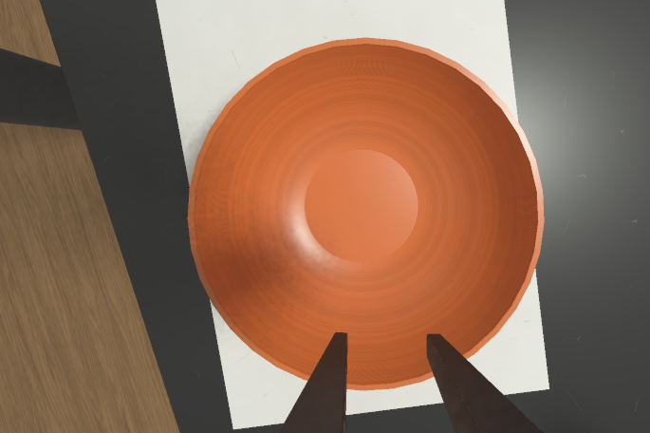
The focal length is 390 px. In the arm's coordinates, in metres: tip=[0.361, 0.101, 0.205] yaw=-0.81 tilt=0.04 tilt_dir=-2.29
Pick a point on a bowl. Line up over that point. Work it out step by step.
Bowl: pixel (365, 210)
Going straight down, the gripper lands at: (366, 238)
Offset right in the picture ≈ 0.000 m
Offset up in the picture ≈ 0.018 m
Picture right, in the arm's axes = (cos(yaw), sin(yaw)) = (cos(-0.81), sin(-0.81)) = (0.689, -0.724)
Picture up, in the arm's axes = (-sin(yaw), cos(yaw)) = (0.724, 0.689)
Move = offset right * picture right + offset up * picture up = 0.000 * (0.689, -0.724) + 0.018 * (0.724, 0.689) = (0.013, 0.012) m
Goal = tip + move = (0.361, 0.101) + (0.013, 0.012) = (0.374, 0.113) m
Distance to move = sqrt(0.013^2 + 0.012^2) = 0.018 m
Lined up already (within 0.02 m)? 0.018 < 0.02, so yes
